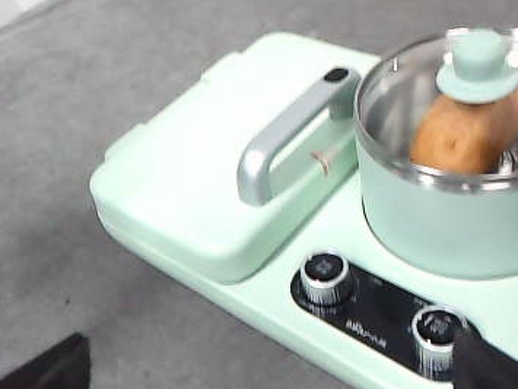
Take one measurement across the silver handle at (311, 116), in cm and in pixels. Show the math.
Physical span ~ 13.2 cm
Endpoints: (238, 192), (357, 71)
Apparent span = sqrt((357 - 238)**2 + (192 - 71)**2) = 170 px
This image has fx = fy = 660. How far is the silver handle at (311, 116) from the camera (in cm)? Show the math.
Distance from the camera = focal length * physical span / apparent span = 660 * 13.2 / 170 = 51.2 cm
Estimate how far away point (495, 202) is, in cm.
38.4
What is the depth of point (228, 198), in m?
0.48
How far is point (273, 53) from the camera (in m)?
0.60
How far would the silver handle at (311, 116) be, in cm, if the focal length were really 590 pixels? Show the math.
Distance from the camera = focal length * physical span / apparent span = 590 * 13.2 / 170 = 45.8 cm
